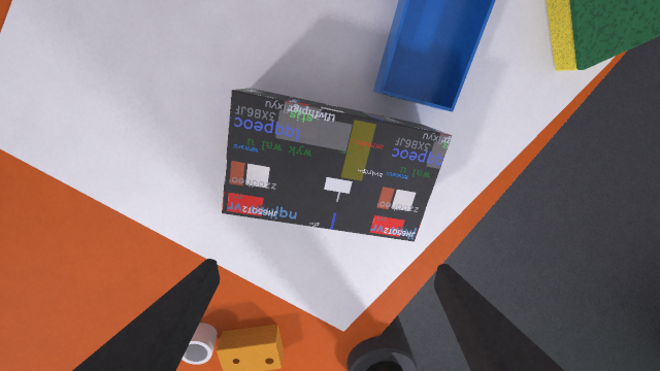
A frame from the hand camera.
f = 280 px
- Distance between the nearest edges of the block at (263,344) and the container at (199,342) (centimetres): 0.5
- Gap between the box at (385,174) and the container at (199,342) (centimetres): 18.2
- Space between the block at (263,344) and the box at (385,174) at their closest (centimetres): 17.4
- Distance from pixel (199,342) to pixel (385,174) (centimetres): 27.8
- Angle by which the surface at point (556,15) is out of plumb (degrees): 0
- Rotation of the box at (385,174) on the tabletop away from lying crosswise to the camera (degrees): 12
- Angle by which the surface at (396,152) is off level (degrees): 0
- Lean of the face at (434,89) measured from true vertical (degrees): 90
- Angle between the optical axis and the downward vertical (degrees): 21
